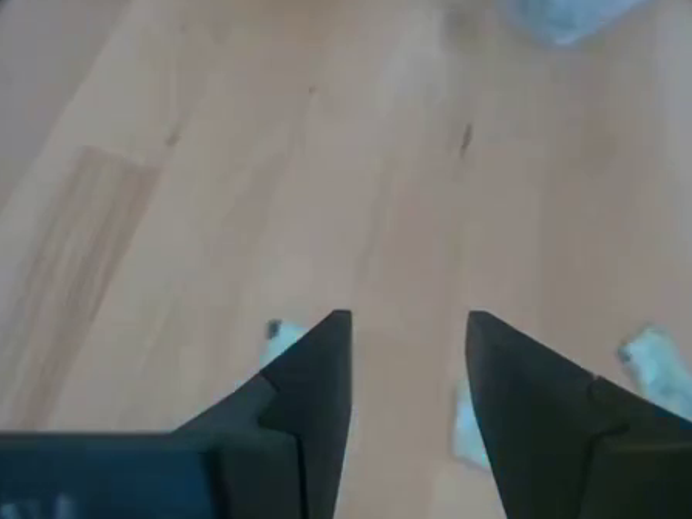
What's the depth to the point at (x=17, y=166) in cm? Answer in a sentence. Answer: It's roughly 19 centimeters from the lens.
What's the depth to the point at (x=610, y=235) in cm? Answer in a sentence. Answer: It's roughly 27 centimeters from the lens.
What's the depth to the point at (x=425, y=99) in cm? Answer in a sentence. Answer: It's roughly 28 centimeters from the lens.
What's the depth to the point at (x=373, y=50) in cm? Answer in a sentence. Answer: It's roughly 28 centimeters from the lens.
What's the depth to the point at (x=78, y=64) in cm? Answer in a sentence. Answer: It's roughly 22 centimeters from the lens.
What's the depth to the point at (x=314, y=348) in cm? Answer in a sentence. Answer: It's roughly 9 centimeters from the lens.
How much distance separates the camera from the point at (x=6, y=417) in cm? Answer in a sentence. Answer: I'd say 16 centimeters.
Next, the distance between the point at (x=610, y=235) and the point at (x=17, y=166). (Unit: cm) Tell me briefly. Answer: Around 28 centimeters, point to point.
